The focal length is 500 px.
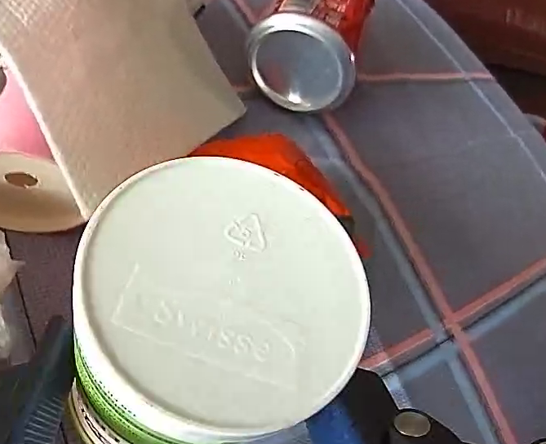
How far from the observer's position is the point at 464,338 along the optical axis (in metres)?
0.215

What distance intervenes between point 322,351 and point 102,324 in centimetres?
3.7

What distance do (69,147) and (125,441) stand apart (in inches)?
3.08

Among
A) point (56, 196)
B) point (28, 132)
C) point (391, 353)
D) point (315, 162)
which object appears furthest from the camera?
point (315, 162)

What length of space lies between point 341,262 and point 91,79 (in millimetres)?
94

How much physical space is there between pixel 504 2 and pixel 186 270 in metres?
0.938

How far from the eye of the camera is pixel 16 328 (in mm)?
145

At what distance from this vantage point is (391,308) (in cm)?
20.8

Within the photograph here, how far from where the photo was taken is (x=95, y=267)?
0.078 metres

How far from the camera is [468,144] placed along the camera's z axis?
30.1cm

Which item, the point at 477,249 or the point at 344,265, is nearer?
the point at 344,265

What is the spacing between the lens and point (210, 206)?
9.0 centimetres

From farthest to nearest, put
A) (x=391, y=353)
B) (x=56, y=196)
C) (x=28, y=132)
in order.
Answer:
(x=391, y=353), (x=56, y=196), (x=28, y=132)

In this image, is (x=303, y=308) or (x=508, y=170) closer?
(x=303, y=308)

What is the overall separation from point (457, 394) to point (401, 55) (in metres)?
0.233

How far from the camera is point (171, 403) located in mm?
71

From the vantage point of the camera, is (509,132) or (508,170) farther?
(509,132)

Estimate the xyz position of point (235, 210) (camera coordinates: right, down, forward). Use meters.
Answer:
(-0.007, -0.002, 0.092)

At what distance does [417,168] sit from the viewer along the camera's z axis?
26.6 centimetres

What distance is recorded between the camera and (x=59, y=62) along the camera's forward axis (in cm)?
12.7

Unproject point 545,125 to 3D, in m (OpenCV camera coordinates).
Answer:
(0.324, -0.106, 0.517)

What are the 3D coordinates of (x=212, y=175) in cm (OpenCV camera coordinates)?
(-1.1, -0.9, 9.4)

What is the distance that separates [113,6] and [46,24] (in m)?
0.036
